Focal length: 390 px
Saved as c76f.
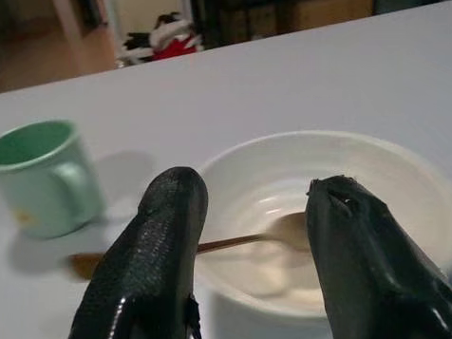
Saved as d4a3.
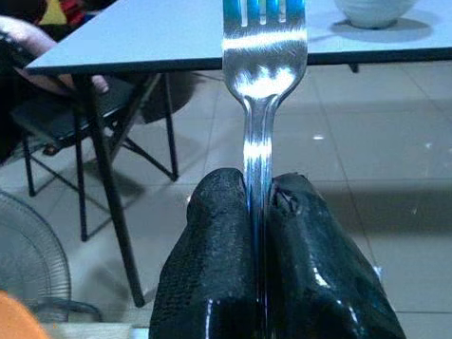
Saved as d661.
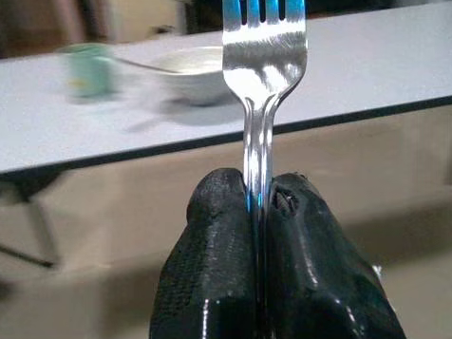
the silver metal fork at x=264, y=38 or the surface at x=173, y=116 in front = The silver metal fork at x=264, y=38
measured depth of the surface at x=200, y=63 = 25 inches
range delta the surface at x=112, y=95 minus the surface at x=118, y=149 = 7 inches
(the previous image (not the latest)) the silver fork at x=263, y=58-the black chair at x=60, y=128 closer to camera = The silver fork
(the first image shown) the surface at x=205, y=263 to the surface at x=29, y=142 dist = 9 inches
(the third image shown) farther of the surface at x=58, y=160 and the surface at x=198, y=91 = The surface at x=198, y=91
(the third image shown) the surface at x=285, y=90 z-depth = 4 inches
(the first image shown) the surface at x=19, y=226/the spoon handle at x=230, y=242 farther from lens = The surface at x=19, y=226
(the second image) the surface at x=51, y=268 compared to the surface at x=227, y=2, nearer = The surface at x=227, y=2
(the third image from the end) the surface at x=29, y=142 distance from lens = 14 inches
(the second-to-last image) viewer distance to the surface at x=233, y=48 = 5 inches
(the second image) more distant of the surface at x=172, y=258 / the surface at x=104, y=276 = The surface at x=104, y=276
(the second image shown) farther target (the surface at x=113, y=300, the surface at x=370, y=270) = The surface at x=113, y=300
